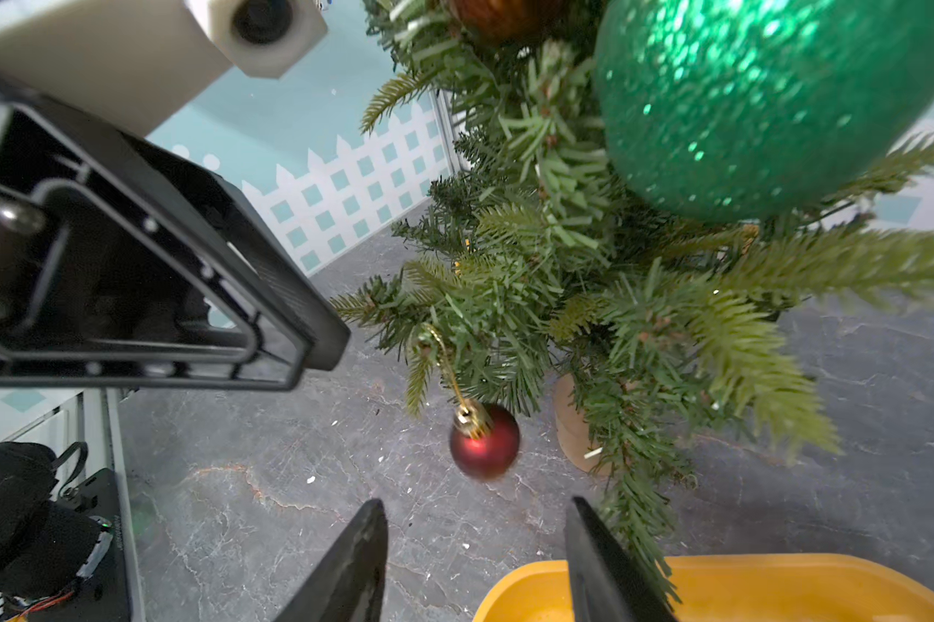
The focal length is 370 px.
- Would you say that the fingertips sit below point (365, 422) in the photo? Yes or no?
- Yes.
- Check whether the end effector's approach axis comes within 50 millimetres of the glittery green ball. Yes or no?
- No
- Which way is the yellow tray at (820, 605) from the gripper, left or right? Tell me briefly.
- Right for the yellow tray.
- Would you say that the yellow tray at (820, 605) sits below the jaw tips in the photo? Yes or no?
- Yes.
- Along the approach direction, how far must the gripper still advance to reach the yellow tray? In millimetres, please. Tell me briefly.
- That'd be 61 millimetres.
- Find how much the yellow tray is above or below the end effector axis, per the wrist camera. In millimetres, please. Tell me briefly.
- Should be 148 millimetres down.
